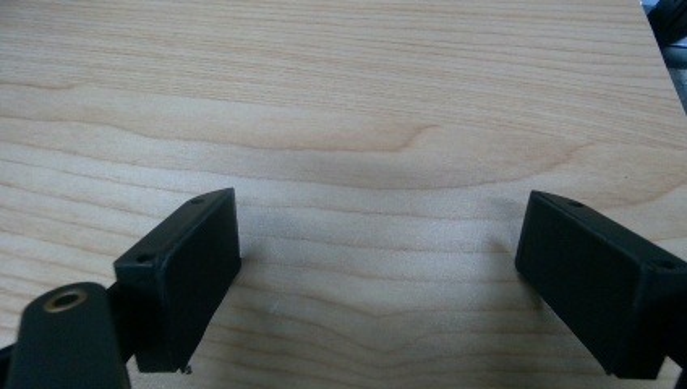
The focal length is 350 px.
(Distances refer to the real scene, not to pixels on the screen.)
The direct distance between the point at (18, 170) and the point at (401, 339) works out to 6.5 in.
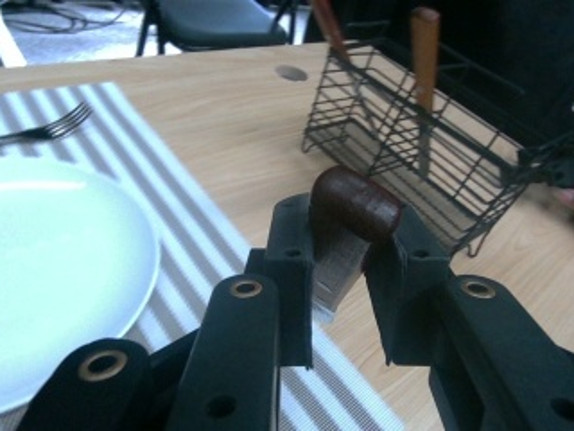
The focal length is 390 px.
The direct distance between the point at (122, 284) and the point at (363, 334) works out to 7.0 in.
